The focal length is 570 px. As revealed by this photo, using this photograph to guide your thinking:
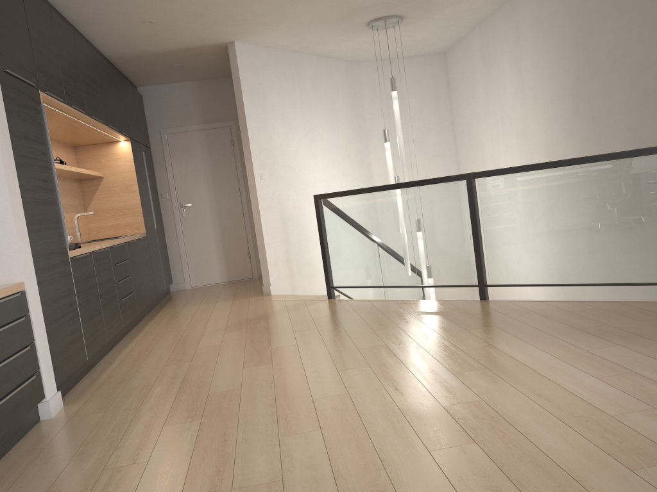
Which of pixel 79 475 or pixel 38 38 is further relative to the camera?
pixel 38 38

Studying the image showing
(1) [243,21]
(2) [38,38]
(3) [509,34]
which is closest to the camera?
(2) [38,38]

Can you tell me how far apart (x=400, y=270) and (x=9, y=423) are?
3163mm

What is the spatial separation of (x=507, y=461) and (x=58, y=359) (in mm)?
2567

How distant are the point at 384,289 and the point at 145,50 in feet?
11.5

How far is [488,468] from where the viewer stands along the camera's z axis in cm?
190

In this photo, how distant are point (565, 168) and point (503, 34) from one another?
107 inches

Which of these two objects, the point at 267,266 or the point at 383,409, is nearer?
the point at 383,409

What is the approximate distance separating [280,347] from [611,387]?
2108 millimetres

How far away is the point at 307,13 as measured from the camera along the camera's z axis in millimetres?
5346

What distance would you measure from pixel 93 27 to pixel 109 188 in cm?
185

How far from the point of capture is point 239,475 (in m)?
2.10

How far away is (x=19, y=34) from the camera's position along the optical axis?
3443mm

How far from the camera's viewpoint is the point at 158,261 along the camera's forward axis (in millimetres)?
6814

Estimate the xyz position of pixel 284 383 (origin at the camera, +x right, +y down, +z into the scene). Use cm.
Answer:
(-24, 75, 309)

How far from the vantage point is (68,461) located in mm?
2446

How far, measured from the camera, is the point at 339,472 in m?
2.02

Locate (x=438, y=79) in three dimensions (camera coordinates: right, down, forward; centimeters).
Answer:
(151, -230, 783)

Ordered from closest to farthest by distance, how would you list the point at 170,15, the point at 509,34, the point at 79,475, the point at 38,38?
the point at 79,475
the point at 38,38
the point at 170,15
the point at 509,34

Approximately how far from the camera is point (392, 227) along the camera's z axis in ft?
16.0

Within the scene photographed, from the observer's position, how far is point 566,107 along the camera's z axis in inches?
199

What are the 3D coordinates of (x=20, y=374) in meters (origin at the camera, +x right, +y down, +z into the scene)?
(-1.51, 0.63, 2.80)

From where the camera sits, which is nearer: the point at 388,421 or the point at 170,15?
the point at 388,421
